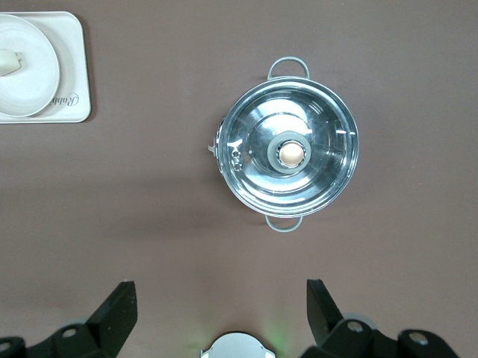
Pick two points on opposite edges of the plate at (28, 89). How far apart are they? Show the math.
Physical size ≈ 18.6 cm
Edge pixels: (29, 23), (29, 115)
Size in the image = 115 − 23 = 92 px
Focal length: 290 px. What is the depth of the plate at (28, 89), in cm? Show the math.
Distance = focal length × physical size ÷ size in the image = 290 × 18.6 ÷ 92 = 58.6 cm
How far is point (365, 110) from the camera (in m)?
0.603
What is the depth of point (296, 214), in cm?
51.1
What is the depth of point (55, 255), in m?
0.691
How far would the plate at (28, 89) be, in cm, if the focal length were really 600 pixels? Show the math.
Distance = focal length × physical size ÷ size in the image = 600 × 18.6 ÷ 92 = 121.3 cm
